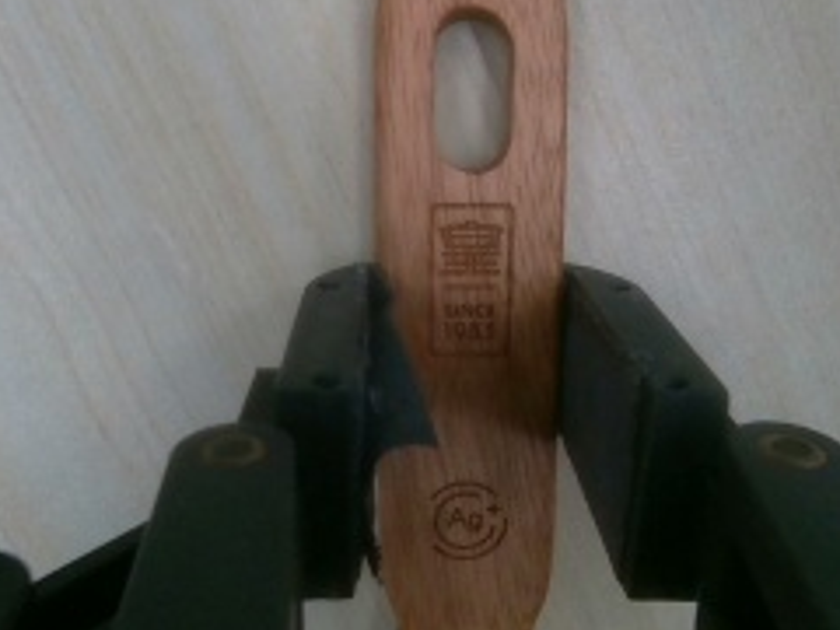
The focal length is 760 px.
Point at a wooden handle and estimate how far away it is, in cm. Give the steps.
Pixel: (470, 257)
Endpoints: (397, 308), (558, 308)
Apparent size = 558 - 397 = 161 px
Real size ~ 1.9 cm
Distance = focal length * real size / apparent size = 760 * 1.9 / 161 = 9.0 cm
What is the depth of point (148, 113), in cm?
10.5
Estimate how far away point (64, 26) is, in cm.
10.3
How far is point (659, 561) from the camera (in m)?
0.075
